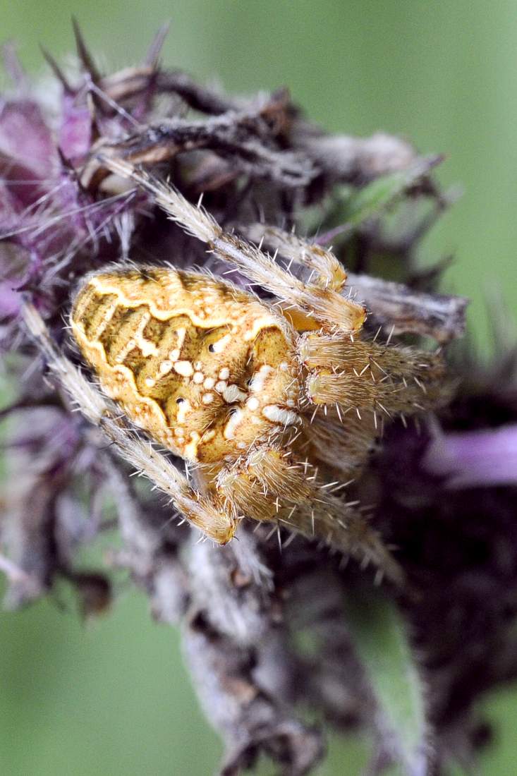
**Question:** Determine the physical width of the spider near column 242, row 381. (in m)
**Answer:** 0.010 meters

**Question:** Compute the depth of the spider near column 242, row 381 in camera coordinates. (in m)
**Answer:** Maybe 0.046 meters.

